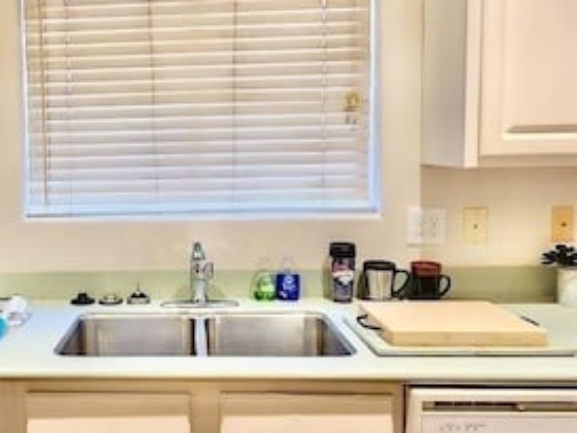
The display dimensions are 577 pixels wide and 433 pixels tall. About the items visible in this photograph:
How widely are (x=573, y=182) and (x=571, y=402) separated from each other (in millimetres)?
798

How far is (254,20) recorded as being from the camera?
1899mm

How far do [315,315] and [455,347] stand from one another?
0.42 m

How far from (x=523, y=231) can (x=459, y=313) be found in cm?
46

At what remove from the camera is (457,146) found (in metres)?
1.75

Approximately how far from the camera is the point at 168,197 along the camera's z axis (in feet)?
6.43

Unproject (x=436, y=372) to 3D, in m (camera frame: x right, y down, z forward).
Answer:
(0.31, 0.35, 1.50)

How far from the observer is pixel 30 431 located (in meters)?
1.36

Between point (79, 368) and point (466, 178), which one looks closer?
point (79, 368)

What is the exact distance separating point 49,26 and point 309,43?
86 cm

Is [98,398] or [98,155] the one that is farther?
[98,155]

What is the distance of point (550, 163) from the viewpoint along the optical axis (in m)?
1.79

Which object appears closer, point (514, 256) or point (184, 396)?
point (184, 396)

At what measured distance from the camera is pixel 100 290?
190 centimetres

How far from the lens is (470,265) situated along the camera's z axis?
2.09 m

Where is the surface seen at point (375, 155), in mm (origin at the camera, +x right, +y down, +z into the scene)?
(255, -207, 2024)

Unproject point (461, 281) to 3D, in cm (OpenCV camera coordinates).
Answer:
(51, 19, 209)

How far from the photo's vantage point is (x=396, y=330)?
159 cm

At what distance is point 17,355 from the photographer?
55.1 inches

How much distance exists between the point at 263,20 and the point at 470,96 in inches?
26.2

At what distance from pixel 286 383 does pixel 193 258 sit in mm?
563
